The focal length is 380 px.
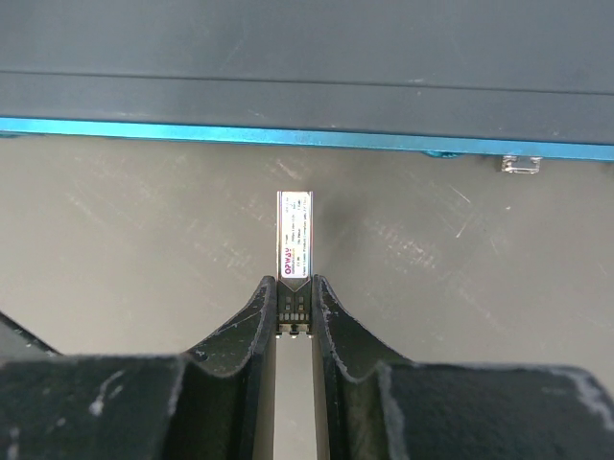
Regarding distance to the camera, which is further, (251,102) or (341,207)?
(341,207)

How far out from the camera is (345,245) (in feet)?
0.576

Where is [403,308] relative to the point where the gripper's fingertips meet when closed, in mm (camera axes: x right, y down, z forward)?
(50, 15, 29)

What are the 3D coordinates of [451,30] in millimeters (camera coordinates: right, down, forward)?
(47, -66, 120)

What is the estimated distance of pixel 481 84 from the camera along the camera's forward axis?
0.400 feet

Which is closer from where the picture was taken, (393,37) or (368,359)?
(368,359)

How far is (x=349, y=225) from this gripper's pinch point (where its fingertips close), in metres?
0.042

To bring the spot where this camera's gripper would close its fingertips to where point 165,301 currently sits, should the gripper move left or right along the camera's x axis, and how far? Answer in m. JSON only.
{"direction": "left", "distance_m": 0.066}

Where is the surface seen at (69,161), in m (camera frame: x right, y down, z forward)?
(-0.113, -0.034, 0.177)

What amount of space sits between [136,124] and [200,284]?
0.270ft

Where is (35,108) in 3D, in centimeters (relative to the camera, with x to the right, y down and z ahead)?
(-9.6, -4.4, 13.2)

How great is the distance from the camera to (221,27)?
0.407ft

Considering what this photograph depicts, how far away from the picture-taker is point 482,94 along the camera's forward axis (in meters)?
0.122

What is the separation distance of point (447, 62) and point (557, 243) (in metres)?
0.103

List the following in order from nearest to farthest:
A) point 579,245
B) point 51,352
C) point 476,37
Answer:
point 476,37 < point 579,245 < point 51,352

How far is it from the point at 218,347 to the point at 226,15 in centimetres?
10.6

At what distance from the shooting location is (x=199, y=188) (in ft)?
0.577

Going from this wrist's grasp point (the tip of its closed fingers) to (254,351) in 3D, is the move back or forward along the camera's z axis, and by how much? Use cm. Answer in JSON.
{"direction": "back", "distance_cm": 7.1}

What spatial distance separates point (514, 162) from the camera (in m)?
0.146

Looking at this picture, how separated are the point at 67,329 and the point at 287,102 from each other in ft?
0.533

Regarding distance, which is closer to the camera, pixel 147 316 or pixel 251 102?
pixel 251 102

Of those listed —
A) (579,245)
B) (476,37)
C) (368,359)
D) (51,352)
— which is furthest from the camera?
(51,352)

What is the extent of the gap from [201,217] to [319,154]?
6.3 centimetres

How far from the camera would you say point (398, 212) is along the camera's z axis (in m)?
0.172

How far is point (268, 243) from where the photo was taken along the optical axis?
0.178 m

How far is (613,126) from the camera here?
0.399 feet

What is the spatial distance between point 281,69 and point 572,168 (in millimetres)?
134
